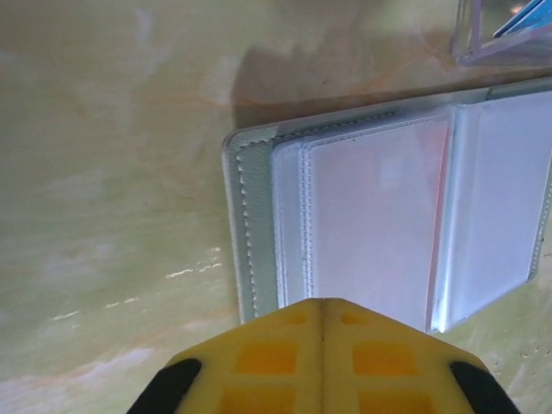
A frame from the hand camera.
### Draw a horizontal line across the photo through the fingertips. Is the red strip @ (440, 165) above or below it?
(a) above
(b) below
a

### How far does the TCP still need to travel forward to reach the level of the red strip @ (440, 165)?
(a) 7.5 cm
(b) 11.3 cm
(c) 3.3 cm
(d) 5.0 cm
d

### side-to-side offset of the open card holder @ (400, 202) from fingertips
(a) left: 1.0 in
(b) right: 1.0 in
b

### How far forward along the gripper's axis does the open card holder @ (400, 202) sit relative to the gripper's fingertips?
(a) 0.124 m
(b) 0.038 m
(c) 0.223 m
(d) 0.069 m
b

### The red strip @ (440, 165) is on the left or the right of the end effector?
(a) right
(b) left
a

